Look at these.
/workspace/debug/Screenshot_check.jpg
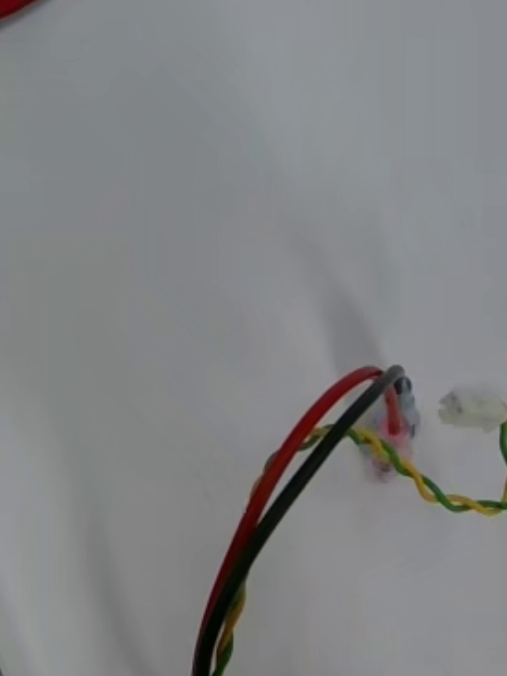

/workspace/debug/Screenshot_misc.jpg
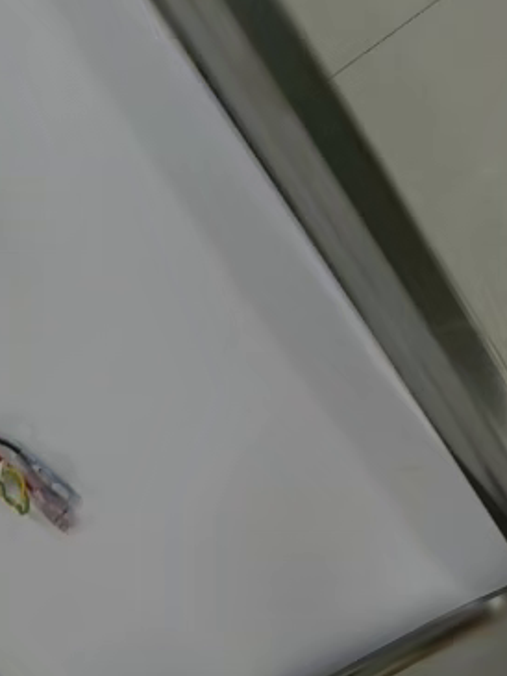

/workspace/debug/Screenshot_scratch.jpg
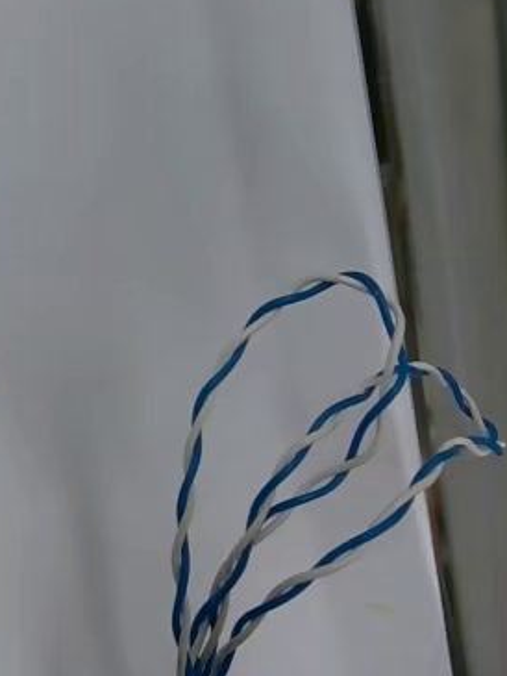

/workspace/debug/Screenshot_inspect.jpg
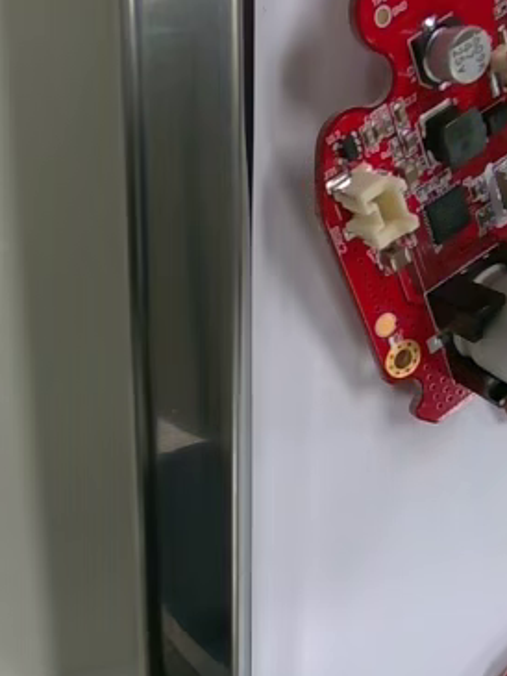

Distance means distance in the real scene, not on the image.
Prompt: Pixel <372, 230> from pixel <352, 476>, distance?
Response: approximately 5.7 cm

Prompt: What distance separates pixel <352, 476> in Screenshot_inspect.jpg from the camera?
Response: approximately 15.2 cm

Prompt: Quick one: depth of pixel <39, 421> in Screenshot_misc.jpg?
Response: approximately 22.8 cm

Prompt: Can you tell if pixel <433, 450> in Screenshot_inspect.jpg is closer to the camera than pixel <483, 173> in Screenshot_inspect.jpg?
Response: no

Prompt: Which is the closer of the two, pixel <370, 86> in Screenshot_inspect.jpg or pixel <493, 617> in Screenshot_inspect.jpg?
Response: pixel <370, 86> in Screenshot_inspect.jpg

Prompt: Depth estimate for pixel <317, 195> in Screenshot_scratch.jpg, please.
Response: approximately 13.6 cm

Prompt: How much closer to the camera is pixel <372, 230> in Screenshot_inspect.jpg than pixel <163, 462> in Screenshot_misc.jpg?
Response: 11.5 cm

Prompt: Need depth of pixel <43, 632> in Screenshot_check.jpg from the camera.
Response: approximately 15.9 cm

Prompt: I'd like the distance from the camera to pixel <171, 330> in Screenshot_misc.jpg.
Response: approximately 22.4 cm

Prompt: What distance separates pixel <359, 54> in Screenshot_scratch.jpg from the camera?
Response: approximately 13.2 cm

